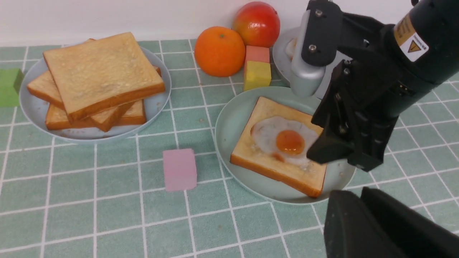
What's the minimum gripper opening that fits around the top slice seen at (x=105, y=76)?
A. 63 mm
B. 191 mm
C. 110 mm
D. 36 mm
C. 110 mm

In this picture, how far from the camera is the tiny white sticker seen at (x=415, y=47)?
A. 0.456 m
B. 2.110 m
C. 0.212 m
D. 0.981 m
C. 0.212 m

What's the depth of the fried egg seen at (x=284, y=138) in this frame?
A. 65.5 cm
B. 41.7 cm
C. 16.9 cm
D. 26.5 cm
B. 41.7 cm

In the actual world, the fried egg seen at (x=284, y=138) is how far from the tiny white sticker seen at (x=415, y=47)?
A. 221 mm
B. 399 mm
A. 221 mm

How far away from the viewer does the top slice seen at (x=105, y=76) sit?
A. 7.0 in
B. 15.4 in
B. 15.4 in

